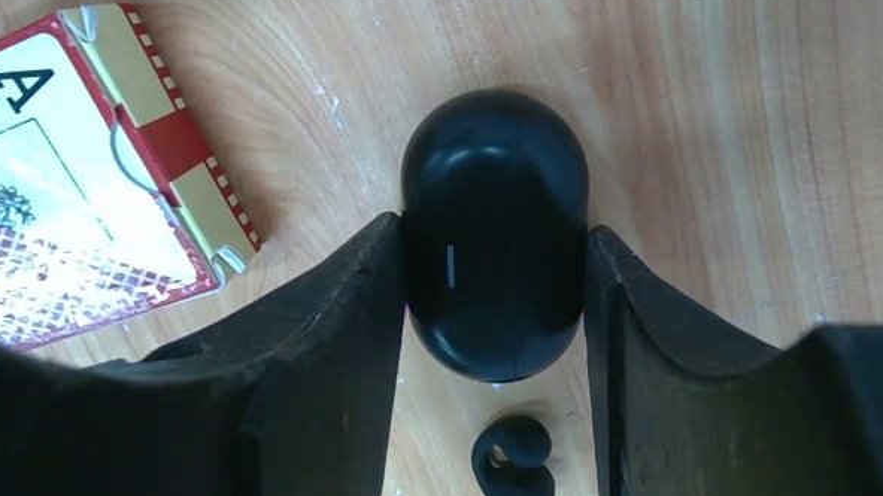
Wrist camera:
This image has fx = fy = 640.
Query: I'd like to know the width of the black oval pod at (494, 173). Round it.
Result: 4 cm.
Query: Sanity check: how long is the black oval pod at (494, 173) really? Round it.
Result: 6 cm.
Query: distance camera the black oval pod at (494, 173)
Round it.
Result: 13 cm.
